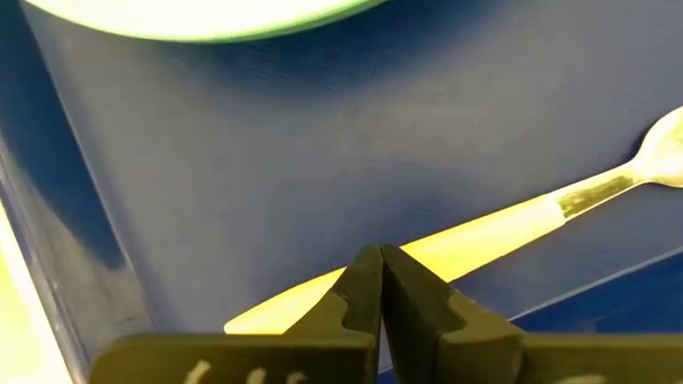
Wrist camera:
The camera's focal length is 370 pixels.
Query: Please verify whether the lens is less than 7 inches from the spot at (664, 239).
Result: yes
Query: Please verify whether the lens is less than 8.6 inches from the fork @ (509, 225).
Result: yes
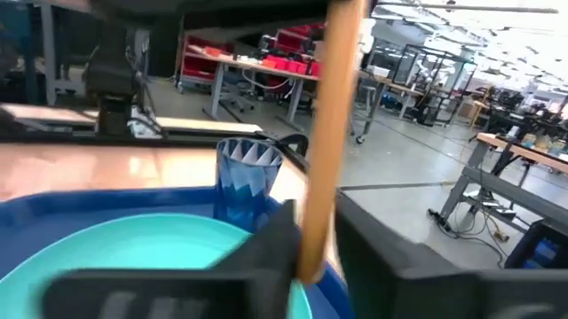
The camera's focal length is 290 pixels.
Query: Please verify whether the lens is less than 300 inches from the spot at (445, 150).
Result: yes
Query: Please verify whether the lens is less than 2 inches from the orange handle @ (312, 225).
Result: no
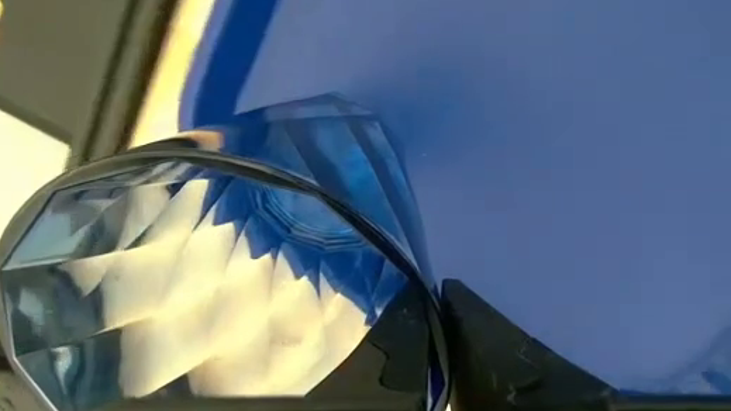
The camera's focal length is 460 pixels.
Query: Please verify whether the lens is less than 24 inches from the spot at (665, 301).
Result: yes
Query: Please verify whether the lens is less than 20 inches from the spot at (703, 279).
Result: yes
